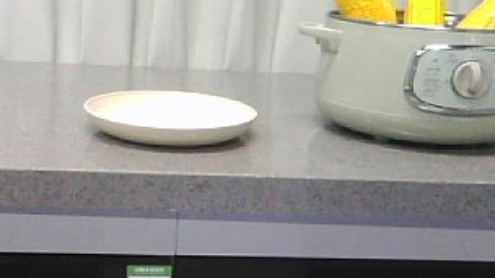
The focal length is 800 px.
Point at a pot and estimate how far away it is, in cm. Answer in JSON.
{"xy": [406, 82], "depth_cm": 86.0}
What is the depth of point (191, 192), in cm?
76.4
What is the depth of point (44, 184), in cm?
75.4
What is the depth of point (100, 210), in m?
0.77
